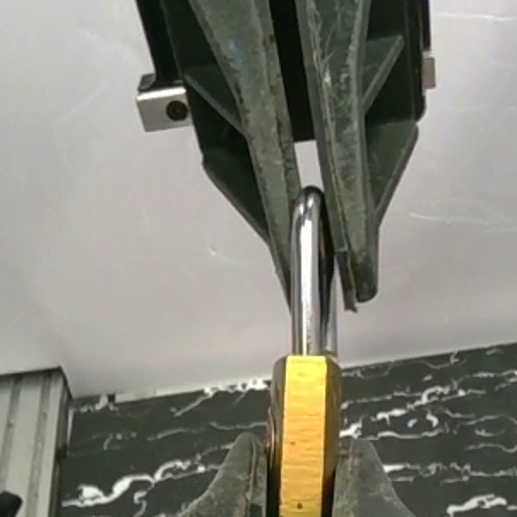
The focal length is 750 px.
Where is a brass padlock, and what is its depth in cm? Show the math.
Pixel: (302, 435)
Endpoints: (274, 368), (339, 372)
Size in the image = √((339 - 274)² + (372 - 368)²) = 65 px
Real size ≈ 1.1 cm
Distance from the camera = focal length · real size / size in the image = 750 · 1.1 / 65 = 12.7 cm
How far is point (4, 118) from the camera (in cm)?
59.8
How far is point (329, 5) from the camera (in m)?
0.139
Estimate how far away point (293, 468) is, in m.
0.119
